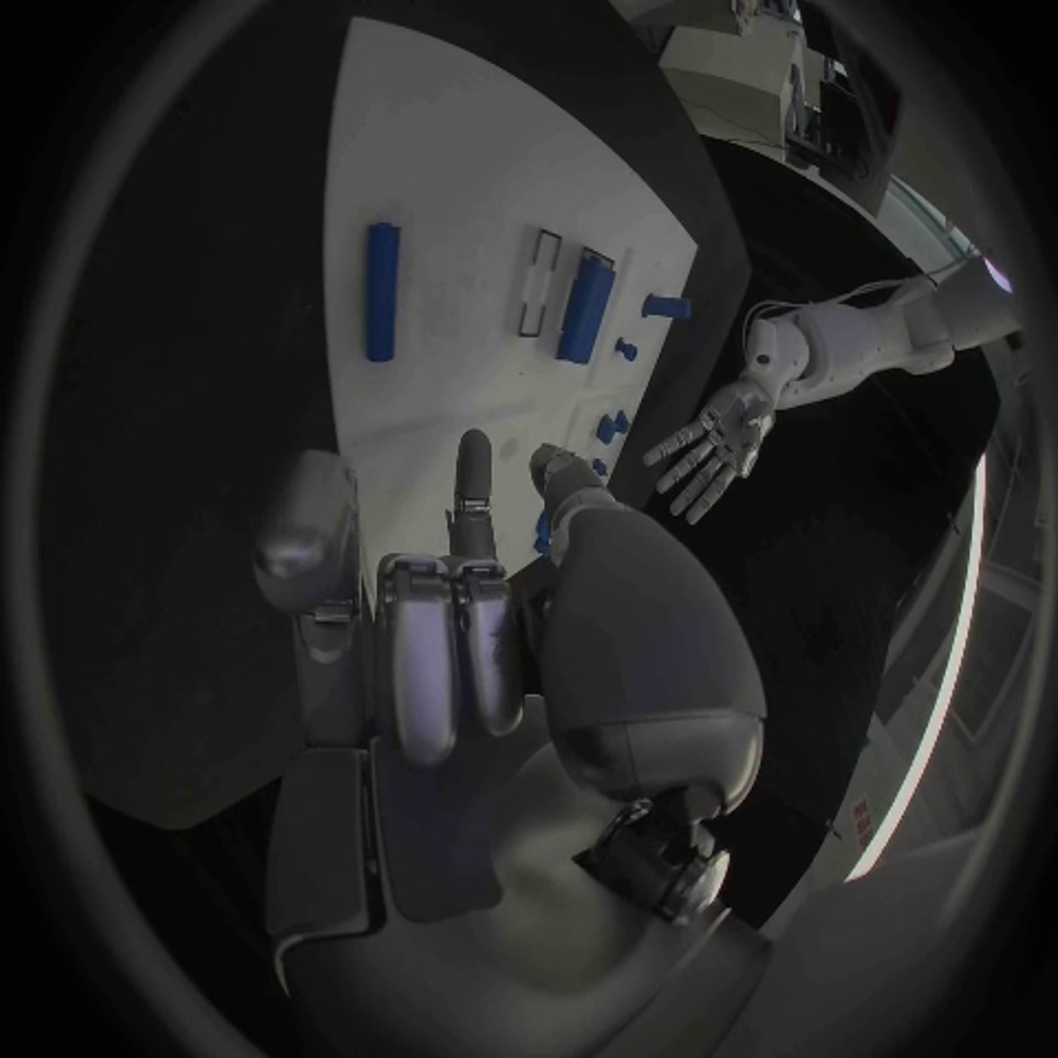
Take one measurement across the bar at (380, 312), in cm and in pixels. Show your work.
Actual size ≈ 5.0 cm
Endpoints: (379, 362), (383, 223)
Size in the image = √((383 − 379)² + (362 − 223)²) = 139 px
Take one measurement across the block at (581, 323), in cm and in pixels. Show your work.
Actual size ≈ 6.1 cm
Endpoints: (571, 360), (601, 256)
Size in the image = √((601 − 571)² + (360 − 256)²) = 108 px
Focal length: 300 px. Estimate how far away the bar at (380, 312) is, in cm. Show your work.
Depth = focal length × actual size / size in the image = 300 × 5.0 / 139 = 10.8 cm
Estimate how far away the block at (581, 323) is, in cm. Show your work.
Depth = focal length × actual size / size in the image = 300 × 6.1 / 108 = 16.9 cm
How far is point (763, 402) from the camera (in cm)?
30.4
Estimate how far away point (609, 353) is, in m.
0.262
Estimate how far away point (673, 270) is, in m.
0.259
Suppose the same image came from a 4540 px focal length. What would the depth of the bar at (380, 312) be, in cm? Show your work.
Depth = focal length × actual size / size in the image = 4540 × 5.0 / 139 = 163.3 cm
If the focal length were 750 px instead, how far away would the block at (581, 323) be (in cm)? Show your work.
Depth = focal length × actual size / size in the image = 750 × 6.1 / 108 = 42.4 cm
